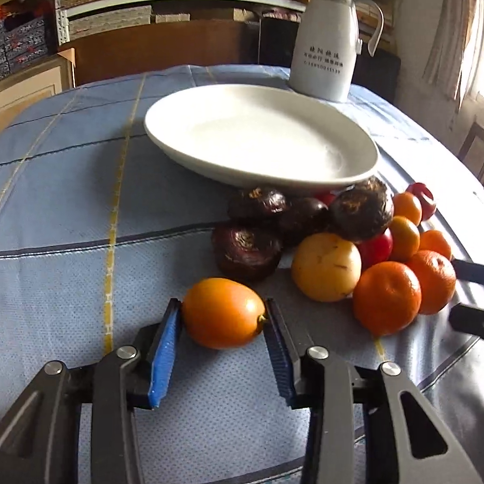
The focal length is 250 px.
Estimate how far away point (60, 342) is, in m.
0.119
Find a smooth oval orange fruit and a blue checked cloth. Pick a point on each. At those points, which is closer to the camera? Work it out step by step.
Smooth oval orange fruit: at (221, 311), depth ≈ 10.2 cm
Blue checked cloth: at (70, 236), depth ≈ 17.1 cm
Comparison: 10.2 < 17.1
Closer to the camera: smooth oval orange fruit
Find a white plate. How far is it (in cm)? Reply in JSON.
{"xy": [237, 135], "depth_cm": 26.8}
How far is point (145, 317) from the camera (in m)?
0.135
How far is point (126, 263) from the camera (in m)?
0.158
